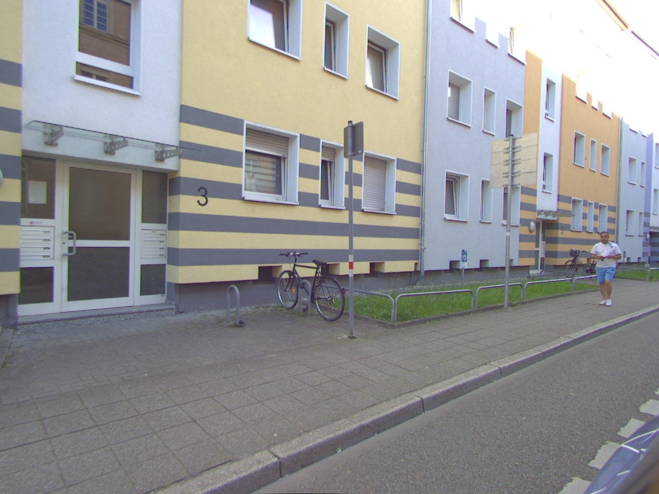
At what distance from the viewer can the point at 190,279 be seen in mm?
6548

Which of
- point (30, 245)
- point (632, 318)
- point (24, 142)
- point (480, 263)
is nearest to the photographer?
point (24, 142)

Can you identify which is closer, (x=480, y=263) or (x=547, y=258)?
(x=480, y=263)

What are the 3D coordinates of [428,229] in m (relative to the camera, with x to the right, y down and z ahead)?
(2.68, -0.46, 11.36)

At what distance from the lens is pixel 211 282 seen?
6993 millimetres

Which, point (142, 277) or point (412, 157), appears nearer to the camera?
point (142, 277)

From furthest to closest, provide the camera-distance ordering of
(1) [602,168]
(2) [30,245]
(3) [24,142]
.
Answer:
(1) [602,168]
(2) [30,245]
(3) [24,142]

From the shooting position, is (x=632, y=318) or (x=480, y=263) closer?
(x=632, y=318)

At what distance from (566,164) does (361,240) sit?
39.9 ft

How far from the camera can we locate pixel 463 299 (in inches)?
335

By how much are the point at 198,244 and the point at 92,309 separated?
180 centimetres

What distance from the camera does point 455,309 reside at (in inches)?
311

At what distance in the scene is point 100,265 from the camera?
6051 millimetres

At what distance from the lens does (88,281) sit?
586 centimetres

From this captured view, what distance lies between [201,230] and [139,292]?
4.55 ft

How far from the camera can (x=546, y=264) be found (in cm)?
1750

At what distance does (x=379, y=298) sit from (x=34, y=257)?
222 inches

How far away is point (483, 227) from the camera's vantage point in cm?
1323

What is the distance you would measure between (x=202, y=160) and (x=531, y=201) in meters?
12.7

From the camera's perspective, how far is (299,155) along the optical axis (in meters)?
8.12

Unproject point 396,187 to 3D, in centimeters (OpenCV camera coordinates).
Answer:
(164, -142, 1032)

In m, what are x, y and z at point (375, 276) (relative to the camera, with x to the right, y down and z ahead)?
(1.12, 0.70, 10.17)

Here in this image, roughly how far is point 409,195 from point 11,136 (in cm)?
843
